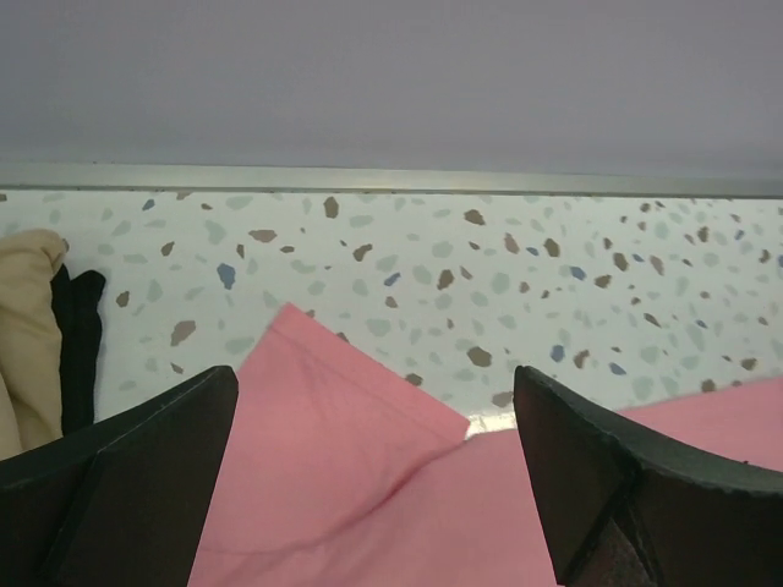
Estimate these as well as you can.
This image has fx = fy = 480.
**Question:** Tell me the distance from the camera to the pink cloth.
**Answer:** about 0.337 metres

